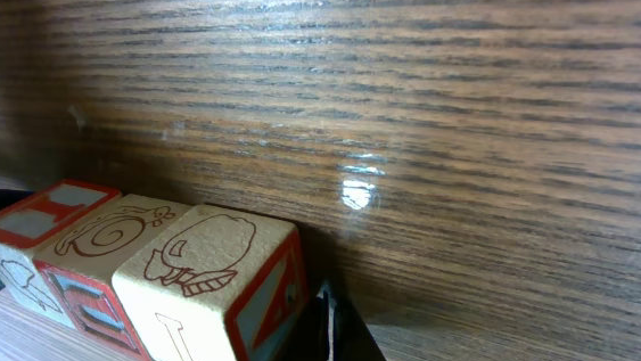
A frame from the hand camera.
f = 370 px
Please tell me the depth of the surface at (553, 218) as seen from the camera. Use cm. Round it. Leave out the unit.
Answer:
6
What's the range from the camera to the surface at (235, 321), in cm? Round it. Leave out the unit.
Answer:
7
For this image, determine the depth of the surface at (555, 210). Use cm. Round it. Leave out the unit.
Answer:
6
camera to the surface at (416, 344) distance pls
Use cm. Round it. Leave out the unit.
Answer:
9
